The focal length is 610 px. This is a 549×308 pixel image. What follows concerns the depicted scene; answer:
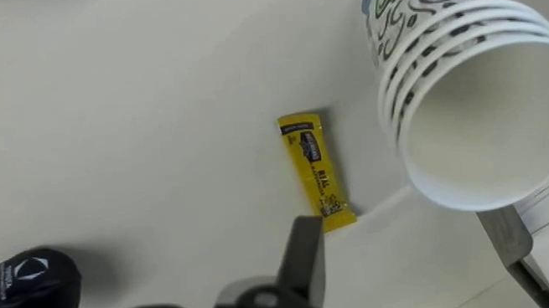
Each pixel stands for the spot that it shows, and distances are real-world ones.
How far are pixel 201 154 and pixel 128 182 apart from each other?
51 mm

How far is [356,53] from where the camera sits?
1.260ft

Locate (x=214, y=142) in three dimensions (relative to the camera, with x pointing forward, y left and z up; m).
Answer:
(0.414, 0.038, 0.007)

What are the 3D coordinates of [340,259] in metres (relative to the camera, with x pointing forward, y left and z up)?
(0.499, -0.054, -0.087)

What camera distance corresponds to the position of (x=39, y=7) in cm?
34.7

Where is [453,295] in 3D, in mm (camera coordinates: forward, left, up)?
(549, -164, -131)

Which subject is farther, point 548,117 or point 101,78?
point 101,78

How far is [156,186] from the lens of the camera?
43.0 centimetres

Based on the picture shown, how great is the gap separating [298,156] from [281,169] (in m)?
0.020

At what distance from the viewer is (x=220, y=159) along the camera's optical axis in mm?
422

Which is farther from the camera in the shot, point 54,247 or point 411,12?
point 54,247

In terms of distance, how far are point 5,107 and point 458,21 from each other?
0.871 ft

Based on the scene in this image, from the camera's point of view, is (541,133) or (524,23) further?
(541,133)

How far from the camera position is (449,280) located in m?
0.536

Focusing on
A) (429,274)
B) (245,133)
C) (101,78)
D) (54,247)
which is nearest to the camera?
(101,78)

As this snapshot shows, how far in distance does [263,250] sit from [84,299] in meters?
0.136

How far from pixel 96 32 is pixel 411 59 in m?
0.188

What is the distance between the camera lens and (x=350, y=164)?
1.442 ft

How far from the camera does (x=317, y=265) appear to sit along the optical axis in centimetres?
13.4

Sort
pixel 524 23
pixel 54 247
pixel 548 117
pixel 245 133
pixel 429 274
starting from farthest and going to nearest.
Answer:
pixel 429 274, pixel 54 247, pixel 245 133, pixel 548 117, pixel 524 23

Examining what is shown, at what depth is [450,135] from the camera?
292mm

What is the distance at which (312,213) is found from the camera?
0.463 m

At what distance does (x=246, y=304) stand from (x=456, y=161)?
0.650 ft
